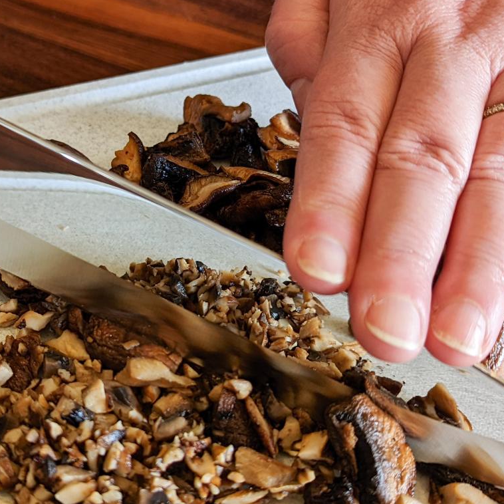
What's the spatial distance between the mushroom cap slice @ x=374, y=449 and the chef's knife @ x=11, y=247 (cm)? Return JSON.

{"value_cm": 11.6}

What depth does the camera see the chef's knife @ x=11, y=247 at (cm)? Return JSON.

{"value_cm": 40.4}

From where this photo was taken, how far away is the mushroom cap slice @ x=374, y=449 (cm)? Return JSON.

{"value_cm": 35.9}

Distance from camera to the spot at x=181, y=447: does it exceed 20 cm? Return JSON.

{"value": true}

